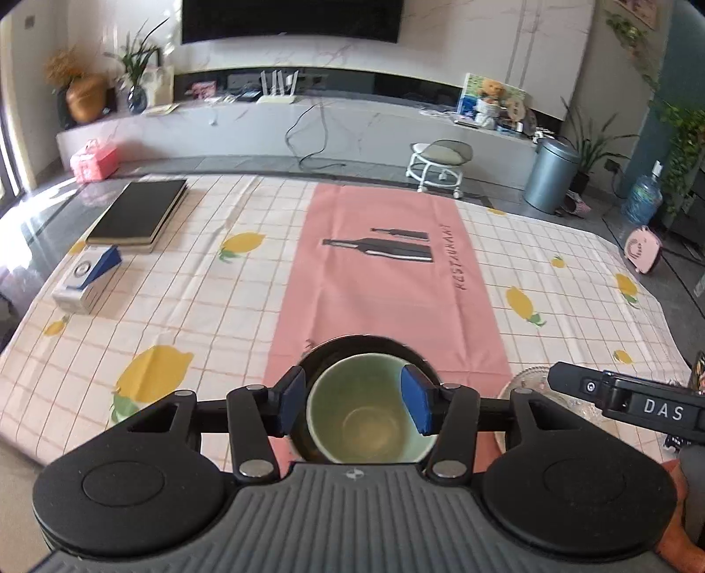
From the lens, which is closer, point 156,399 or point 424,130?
point 156,399

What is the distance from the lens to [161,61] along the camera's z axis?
53.04 inches

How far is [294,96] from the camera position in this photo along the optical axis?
1.521 metres

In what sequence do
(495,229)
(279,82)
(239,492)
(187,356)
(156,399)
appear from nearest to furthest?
1. (239,492)
2. (156,399)
3. (187,356)
4. (495,229)
5. (279,82)

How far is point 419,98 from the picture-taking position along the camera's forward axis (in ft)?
5.364

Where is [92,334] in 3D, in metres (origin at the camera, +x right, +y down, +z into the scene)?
(-0.342, 0.052, 0.329)

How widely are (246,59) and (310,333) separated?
180.1 centimetres

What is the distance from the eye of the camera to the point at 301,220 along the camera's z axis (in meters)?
0.536

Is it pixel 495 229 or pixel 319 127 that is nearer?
pixel 495 229

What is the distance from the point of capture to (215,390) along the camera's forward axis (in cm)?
31.3

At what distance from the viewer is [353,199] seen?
604 mm

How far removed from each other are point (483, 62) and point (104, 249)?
1951 mm

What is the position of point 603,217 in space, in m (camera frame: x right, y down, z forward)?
(1.724, -0.534, 1.739)

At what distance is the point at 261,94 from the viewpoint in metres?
1.519

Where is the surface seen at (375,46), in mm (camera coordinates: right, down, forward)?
(118, -1330, 1396)

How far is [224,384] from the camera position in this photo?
319 millimetres

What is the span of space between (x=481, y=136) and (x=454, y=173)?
1.203ft

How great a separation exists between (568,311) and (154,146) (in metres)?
2.043

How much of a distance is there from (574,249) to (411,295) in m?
0.443

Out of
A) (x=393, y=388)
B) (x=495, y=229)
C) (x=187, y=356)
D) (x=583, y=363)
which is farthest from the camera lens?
(x=495, y=229)

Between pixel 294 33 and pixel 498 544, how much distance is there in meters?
1.871

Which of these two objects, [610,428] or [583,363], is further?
[583,363]

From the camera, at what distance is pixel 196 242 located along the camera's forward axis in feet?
1.554
